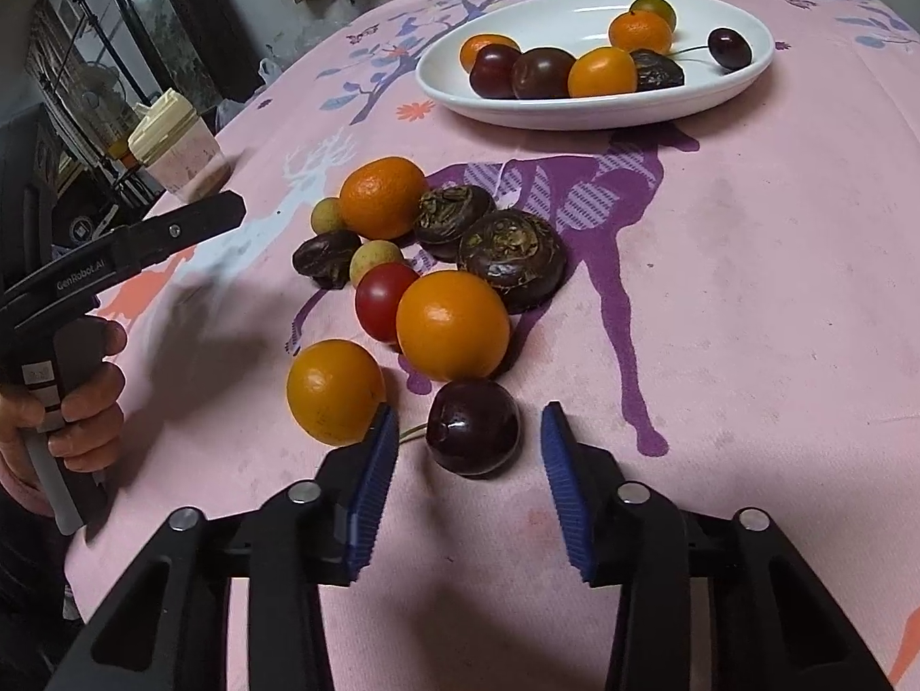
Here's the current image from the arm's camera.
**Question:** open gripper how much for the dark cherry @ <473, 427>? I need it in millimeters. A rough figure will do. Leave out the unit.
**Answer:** 27

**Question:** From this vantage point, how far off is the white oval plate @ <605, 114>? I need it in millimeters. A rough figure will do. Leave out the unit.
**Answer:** 172

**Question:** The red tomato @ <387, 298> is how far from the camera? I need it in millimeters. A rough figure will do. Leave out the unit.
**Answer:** 152

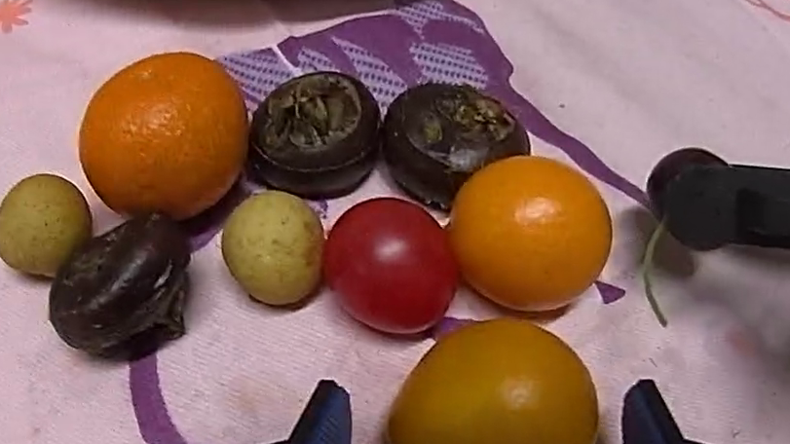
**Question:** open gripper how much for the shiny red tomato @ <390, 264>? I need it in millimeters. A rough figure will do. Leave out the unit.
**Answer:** 32

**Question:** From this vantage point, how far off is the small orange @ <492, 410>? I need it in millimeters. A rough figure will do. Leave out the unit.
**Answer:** 101

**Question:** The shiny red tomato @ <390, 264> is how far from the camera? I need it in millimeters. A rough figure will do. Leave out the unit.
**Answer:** 124

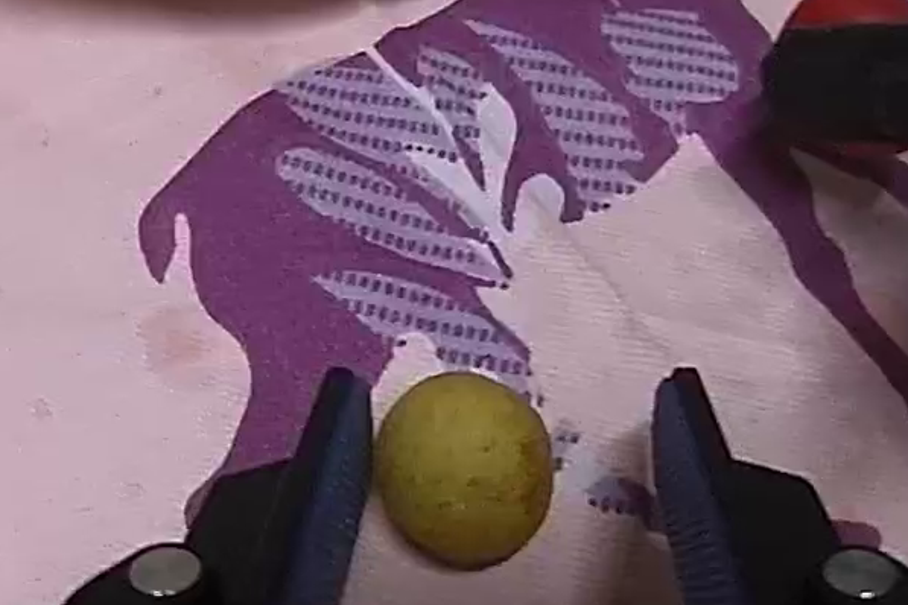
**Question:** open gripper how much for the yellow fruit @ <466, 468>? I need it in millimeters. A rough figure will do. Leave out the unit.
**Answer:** 25

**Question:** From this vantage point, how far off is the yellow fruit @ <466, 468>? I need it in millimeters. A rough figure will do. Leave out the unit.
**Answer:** 115

